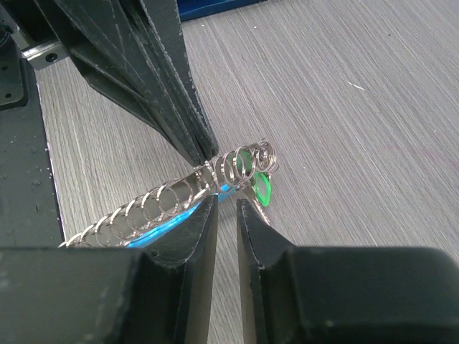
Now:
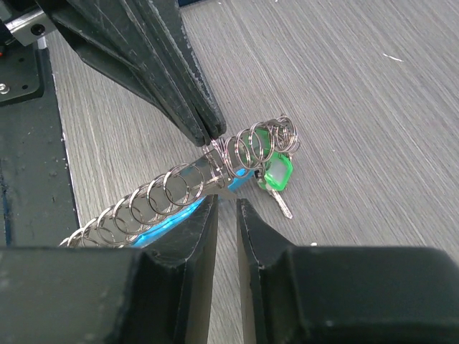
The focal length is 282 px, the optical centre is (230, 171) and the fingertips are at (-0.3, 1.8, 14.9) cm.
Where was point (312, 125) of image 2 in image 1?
[285, 144]
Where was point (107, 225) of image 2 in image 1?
[104, 231]
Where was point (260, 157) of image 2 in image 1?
[243, 175]
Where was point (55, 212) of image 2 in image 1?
[39, 221]
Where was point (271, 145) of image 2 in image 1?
[252, 165]
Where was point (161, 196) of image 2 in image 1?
[154, 206]
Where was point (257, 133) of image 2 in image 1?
[240, 155]
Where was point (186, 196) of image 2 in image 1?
[176, 207]
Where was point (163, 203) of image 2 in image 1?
[155, 213]
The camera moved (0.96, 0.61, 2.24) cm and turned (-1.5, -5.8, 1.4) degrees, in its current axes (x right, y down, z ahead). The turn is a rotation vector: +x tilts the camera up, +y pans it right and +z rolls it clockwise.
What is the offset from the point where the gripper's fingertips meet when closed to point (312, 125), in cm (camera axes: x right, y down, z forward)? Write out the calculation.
Match in image 1: (285, 144)
Lens distortion: small
Without the rotation = (285, 144) rotated by (1.5, 5.8, -1.4) degrees = (315, 134)
Shift in y = 134 - 125 = 9 px, too small to triangulate
Depth by eye ≈ 28.8 cm
Right of the camera = (x - centre x) × depth / focal length = (312 - 230) × 28.8 / 282 = 8.4 cm
Down from the camera = (y - centre y) × depth / focal length = (125 - 171) × 28.8 / 282 = -4.7 cm
From the fingertips = (right, down, depth) - fingertips = (8.4, -4.7, 28.8) - (-0.3, 1.8, 14.9) = (8.7, -6.5, 13.9) cm
Would the fingertips close on that exact spot? no
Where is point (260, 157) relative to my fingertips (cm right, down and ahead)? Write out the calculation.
Match in image 1: (243, 175)
Lens distortion: small
Without the rotation = (243, 175) rotated by (1.5, 5.8, -1.4) degrees = (272, 167)
Shift in x = 272 - 260 = 12 px
Pixels from centre = 272 - 230 = 42 px
Depth = (focal length × move right - pixels from centre × move ahead) / shift = (282 × 0.96 - 42 × 2.24) / 12 = (270.72 - 94.08) / 12 = 176.64 / 12 = 14.7 cm
Right of the camera = (x - centre x) × depth / focal length = (260 - 230) × 14.7 / 282 = 1.6 cm
Down from the camera = (y - centre y) × depth / focal length = (157 - 171) × 14.7 / 282 = -0.7 cm
From the fingertips = (right, down, depth) - fingertips = (1.6, -0.7, 14.7) - (-0.3, 1.8, 14.9) = (1.9, -2.5, -0.2) cm
Would the fingertips close on that exact spot? no
